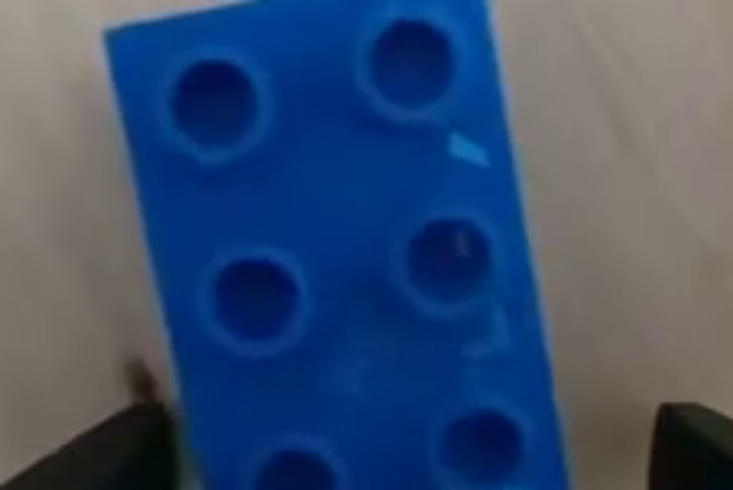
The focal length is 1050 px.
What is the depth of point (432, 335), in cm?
8.4
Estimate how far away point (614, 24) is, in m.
0.103
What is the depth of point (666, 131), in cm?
10.5
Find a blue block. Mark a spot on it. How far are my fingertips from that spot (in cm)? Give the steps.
Where the fingertips would meet: at (407, 444), depth ≈ 10.9 cm
Blue block: at (312, 98), depth ≈ 8.2 cm
Ahead = object depth - fingertip depth = 8.2 - 10.9 = -2.7 cm
Right of the fingertips ≈ -1.0 cm
Down from the fingertips ≈ -3.1 cm
Total distance = sqrt(ahead^2 + right^2 + down^2) = sqrt((-2.7)^2 + (-1.0)^2 + (-3.1)^2) = 4.2 cm
